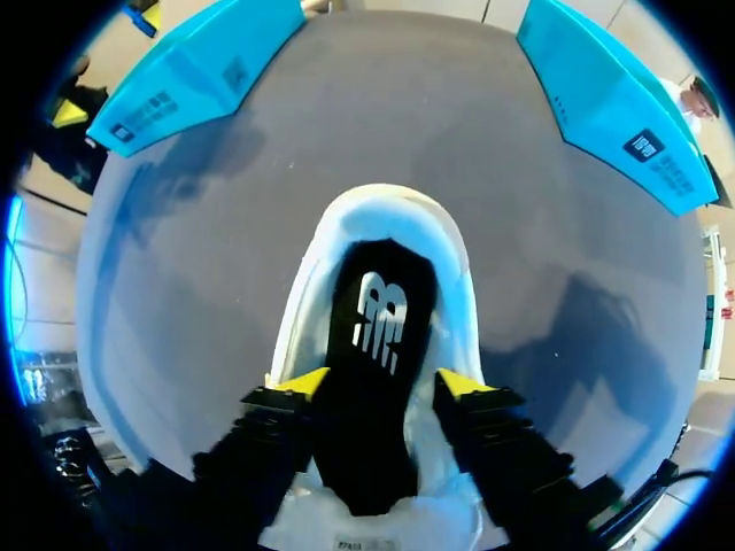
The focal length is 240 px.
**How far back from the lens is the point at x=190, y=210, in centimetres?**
19.8 cm, roughly.

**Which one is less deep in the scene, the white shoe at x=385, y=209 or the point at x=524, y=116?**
The white shoe at x=385, y=209 is nearer.

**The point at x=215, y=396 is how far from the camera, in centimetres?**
Estimated at 17.9 cm.

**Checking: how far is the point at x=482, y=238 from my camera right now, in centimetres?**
Estimated at 18.5 cm.

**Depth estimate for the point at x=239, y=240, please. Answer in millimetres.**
Roughly 192 mm.

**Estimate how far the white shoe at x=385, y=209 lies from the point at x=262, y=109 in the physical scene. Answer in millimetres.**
About 272 mm apart.

